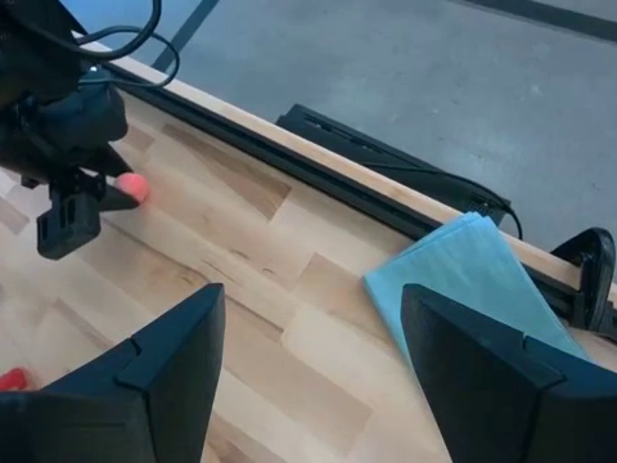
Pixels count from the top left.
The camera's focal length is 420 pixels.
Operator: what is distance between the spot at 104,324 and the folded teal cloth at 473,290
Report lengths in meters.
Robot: The straight-line distance between the spot at 104,324 and the folded teal cloth at 473,290 is 0.341 meters.
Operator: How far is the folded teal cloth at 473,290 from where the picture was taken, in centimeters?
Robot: In this image, the depth of the folded teal cloth at 473,290 is roughly 34.5 centimeters.
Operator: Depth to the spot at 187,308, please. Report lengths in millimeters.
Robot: The estimated depth of the spot at 187,308 from the camera is 87 millimeters.
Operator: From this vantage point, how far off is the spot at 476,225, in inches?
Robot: The distance between the lens and the spot at 476,225 is 13.6 inches.
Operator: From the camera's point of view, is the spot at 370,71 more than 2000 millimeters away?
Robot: no
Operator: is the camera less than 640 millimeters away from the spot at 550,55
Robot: no
